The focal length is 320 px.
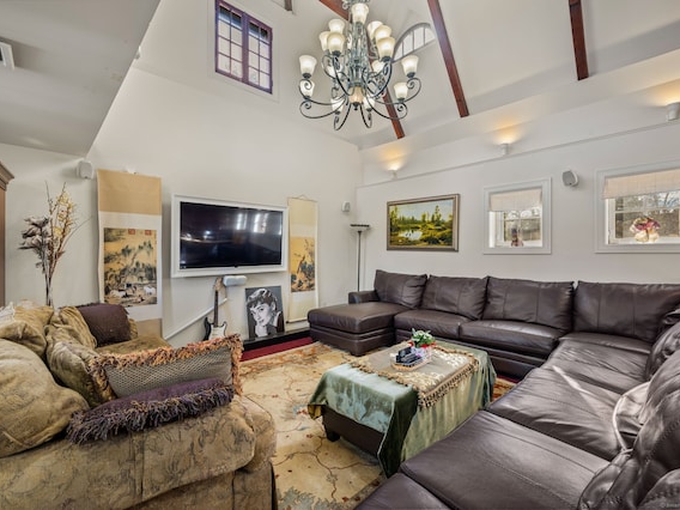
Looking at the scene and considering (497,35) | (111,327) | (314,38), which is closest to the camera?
(111,327)

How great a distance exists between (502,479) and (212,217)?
366cm

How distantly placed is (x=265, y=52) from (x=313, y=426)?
4636 millimetres

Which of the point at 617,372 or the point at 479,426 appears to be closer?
the point at 479,426

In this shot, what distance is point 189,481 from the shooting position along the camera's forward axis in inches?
42.6

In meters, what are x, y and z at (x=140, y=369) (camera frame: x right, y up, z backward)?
(-0.73, -0.42, -1.17)

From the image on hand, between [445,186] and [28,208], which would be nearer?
[28,208]

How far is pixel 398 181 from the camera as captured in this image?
526 centimetres

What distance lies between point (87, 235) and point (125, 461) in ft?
9.72

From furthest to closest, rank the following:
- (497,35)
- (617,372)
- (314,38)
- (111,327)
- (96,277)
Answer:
(314,38), (497,35), (96,277), (111,327), (617,372)

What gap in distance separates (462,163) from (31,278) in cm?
514

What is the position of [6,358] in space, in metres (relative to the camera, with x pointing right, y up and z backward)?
(-1.11, -0.34, -1.06)

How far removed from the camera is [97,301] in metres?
3.22

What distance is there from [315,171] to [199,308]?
2676mm

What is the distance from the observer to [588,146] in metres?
3.55

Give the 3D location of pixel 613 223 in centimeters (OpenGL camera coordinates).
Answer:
(298, 35, -345)

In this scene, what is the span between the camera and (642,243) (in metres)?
3.26

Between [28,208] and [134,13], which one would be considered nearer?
[134,13]

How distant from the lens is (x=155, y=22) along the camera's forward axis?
3376 mm

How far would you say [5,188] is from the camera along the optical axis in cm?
268

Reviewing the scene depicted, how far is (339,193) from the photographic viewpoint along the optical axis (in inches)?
215

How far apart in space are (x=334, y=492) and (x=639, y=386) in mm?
1694

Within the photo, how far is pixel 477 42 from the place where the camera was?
13.1 feet
